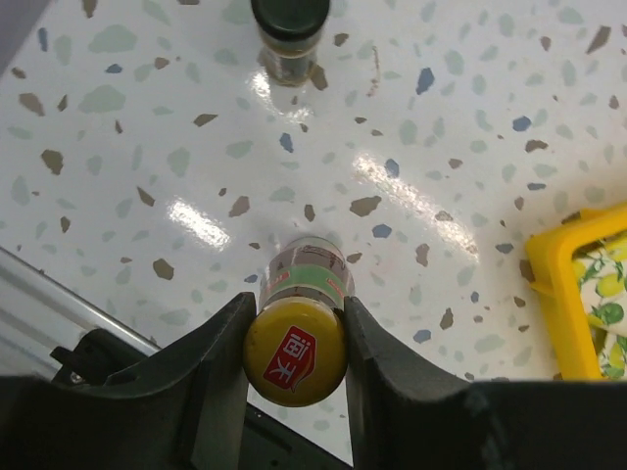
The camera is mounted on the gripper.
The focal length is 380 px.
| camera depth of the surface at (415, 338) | 33.2 cm |
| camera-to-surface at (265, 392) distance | 11.4 cm |
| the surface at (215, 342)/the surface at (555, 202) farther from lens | the surface at (555, 202) |
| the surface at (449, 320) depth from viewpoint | 33.2 cm |
